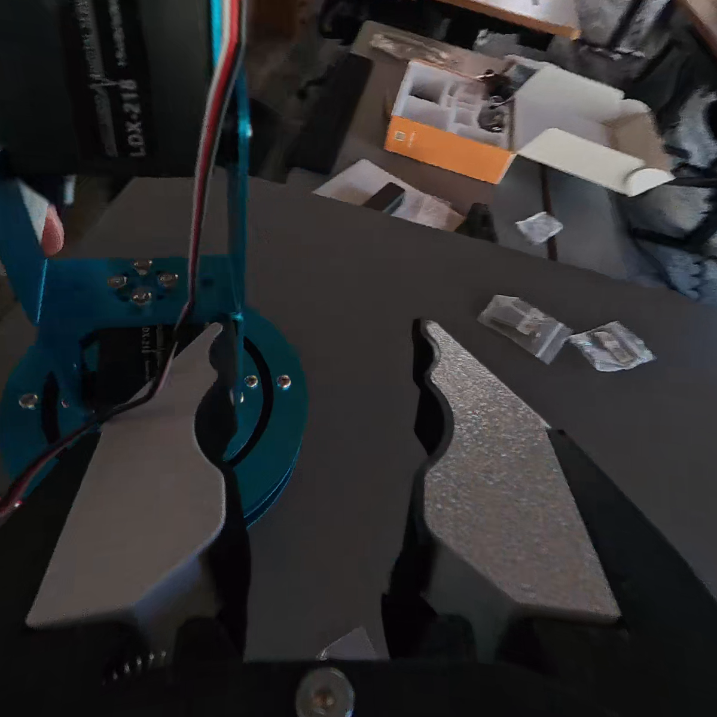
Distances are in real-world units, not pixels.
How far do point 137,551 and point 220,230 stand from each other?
0.33m

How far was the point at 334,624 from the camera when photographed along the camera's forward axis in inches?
8.92

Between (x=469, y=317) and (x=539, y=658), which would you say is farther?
(x=469, y=317)

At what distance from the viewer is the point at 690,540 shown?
29.6cm

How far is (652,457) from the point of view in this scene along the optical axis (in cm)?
32.8

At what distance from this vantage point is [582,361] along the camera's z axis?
1.210 feet

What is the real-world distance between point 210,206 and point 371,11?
237.1 centimetres

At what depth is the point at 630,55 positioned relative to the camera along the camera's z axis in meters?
4.19

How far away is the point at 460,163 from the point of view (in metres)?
1.16

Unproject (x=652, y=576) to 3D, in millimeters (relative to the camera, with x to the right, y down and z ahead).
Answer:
(40, 30, 68)

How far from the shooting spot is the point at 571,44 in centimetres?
413.7

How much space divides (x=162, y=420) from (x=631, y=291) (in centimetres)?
44.2

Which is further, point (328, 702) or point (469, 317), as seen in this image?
point (469, 317)

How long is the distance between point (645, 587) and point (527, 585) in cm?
1.6

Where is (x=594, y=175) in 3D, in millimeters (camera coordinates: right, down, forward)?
(528, -415, 1128)

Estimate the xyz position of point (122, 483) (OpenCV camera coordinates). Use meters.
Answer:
(-0.040, 0.021, 0.079)

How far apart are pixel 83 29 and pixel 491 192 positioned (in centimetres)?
117.7

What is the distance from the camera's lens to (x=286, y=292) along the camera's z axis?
34.8 cm

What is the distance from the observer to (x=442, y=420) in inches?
3.82

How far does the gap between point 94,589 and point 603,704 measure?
63 mm
